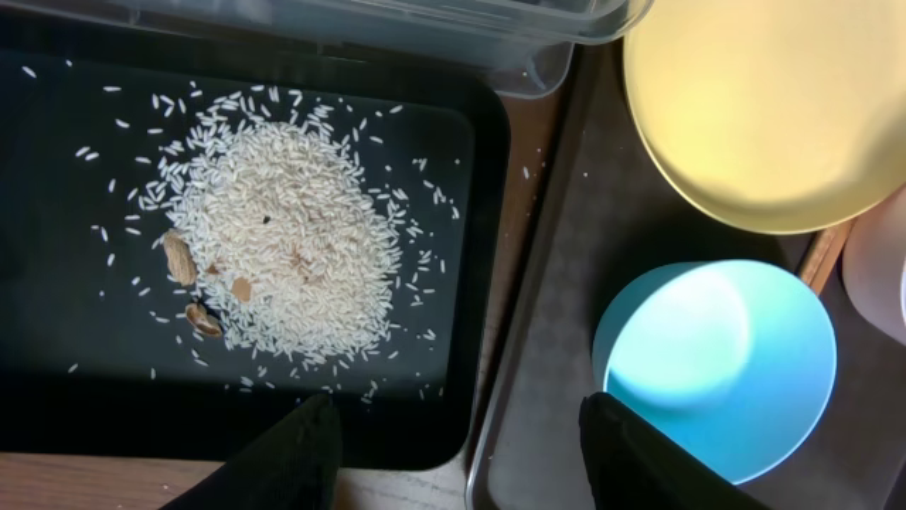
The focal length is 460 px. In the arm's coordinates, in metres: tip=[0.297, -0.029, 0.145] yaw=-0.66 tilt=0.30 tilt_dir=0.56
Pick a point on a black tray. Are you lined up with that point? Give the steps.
Black tray: at (95, 411)
Where the gripper would land: (424, 270)
Offset right in the picture ~ -0.175 m
Offset up in the picture ~ -0.075 m
Picture right, in the arm's axes = (cos(yaw), sin(yaw)) = (cos(-0.66), sin(-0.66)) = (0.790, -0.613)
Picture up, in the arm's axes = (-sin(yaw), cos(yaw)) = (0.613, 0.790)
Move = offset right * picture right + offset up * picture up = -0.175 * (0.790, -0.613) + (-0.075) * (0.613, 0.790) = (-0.184, 0.048) m
Goal = tip + move = (0.297, -0.029) + (-0.184, 0.048) = (0.113, 0.019) m
Length of the move = sqrt((-0.184)**2 + 0.048**2) = 0.190 m
Lined up (within 0.02 m)? 0.190 >= 0.02, so no
